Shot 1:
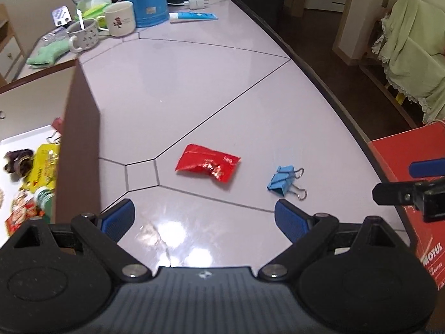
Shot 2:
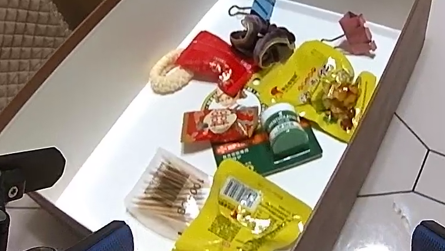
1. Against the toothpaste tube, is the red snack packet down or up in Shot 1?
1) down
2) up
1)
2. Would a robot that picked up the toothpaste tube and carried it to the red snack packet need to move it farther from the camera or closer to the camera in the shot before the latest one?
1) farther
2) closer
2)
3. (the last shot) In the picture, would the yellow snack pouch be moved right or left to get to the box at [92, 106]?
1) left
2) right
1)
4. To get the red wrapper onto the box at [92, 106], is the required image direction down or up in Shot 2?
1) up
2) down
2)
